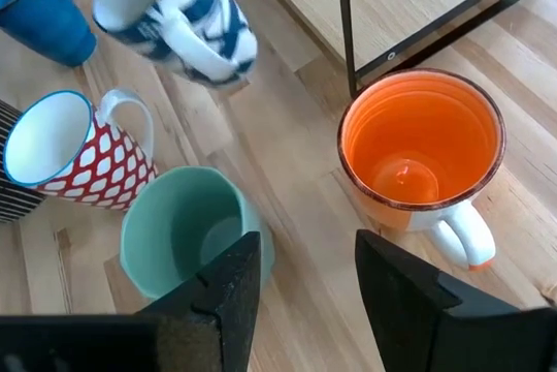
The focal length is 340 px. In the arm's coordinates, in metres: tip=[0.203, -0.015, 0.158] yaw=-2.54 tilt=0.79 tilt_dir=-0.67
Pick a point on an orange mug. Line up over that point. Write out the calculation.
Orange mug: at (422, 155)
Spot straight below the gripper: (356, 290)
Error right in the picture ≈ 0.060 m
Error up in the picture ≈ 0.097 m
Picture right, in the arm's axes = (cos(yaw), sin(yaw)) = (cos(-2.54), sin(-2.54)) = (-0.824, -0.566)
Picture up, in the arm's axes = (-sin(yaw), cos(yaw)) = (0.566, -0.824)
Move = error right × picture right + error up × picture up = 0.060 × (-0.824, -0.566) + 0.097 × (0.566, -0.824) = (0.005, -0.114) m
Target = tip + move = (0.203, -0.015) + (0.005, -0.114) = (0.208, -0.129) m
Length of the move = √(0.005² + (-0.114)²) = 0.114 m
Already lined up (within 0.02 m)? 0.114 ≥ 0.02, so no
